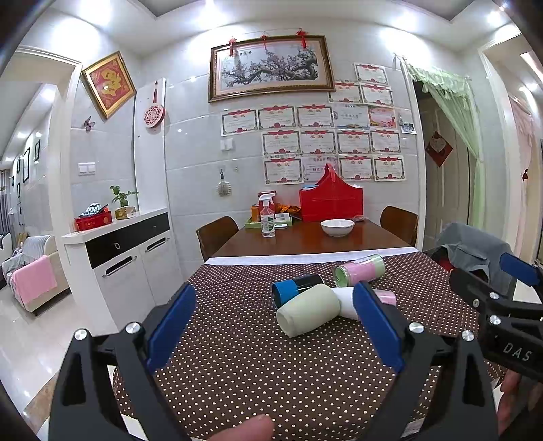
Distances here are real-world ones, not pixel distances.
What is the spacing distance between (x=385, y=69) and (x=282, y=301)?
1879mm

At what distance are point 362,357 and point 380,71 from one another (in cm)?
189.8

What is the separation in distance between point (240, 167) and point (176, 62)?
124.4 cm

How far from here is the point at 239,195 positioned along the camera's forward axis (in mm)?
1547

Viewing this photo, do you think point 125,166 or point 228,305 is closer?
point 228,305

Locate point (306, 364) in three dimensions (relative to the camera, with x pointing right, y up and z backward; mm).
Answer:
(55, -225, -286)

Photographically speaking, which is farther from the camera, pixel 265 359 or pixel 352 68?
pixel 352 68

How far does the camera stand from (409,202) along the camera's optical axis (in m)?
1.426

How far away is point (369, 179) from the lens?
1.425 meters

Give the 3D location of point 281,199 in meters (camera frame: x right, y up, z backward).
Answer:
(0.065, 0.202, -1.523)

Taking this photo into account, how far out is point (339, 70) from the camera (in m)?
1.233

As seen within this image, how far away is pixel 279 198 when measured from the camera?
4.997 ft

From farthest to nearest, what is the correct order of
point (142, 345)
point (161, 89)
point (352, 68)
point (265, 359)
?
point (161, 89) → point (352, 68) → point (265, 359) → point (142, 345)

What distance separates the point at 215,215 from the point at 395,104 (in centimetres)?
172.5

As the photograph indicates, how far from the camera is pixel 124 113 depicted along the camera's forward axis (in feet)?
4.281

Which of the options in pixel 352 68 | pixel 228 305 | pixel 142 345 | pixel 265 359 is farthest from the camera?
pixel 352 68

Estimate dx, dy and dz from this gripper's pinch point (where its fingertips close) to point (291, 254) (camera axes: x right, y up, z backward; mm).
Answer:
(69, -71, -657)

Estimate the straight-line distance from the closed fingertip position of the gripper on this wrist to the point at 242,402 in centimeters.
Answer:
23.4

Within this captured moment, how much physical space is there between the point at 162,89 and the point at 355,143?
1692mm

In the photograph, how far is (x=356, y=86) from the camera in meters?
1.253

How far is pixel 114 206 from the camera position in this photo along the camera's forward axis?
4.121ft

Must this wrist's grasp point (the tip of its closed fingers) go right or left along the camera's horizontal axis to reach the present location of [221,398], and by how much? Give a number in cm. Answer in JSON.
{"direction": "left", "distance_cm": 7.5}

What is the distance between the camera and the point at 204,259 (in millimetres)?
989

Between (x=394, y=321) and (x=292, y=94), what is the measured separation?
5.340ft

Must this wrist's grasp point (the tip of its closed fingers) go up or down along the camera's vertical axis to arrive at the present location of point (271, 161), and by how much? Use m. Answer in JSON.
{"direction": "up", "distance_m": 0.509}

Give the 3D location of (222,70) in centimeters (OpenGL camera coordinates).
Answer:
(-40.5, 126.3, -130.0)

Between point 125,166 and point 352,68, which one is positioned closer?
point 352,68
